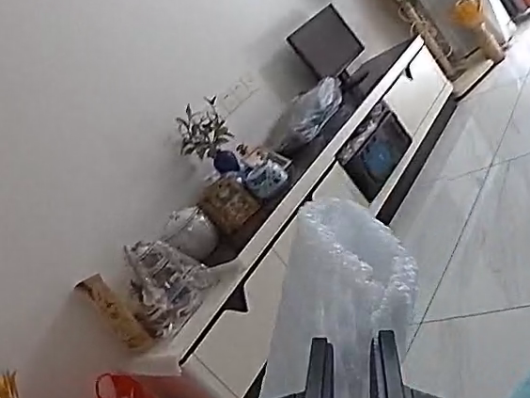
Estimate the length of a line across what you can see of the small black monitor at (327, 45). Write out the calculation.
Real span ≈ 29.8 cm
Edges: (307, 20), (346, 69)
Span in pixels = √((346 - 307)² + (69 - 20)²) = 63 px
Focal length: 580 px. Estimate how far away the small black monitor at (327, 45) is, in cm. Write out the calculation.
Distance = focal length × real span / span in pixels = 580 × 29.8 / 63 = 274.3 cm
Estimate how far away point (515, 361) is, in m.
1.258
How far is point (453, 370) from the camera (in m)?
1.362
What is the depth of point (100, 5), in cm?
193.1
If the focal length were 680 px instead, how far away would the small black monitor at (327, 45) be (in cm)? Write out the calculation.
Distance = focal length × real span / span in pixels = 680 × 29.8 / 63 = 321.7 cm
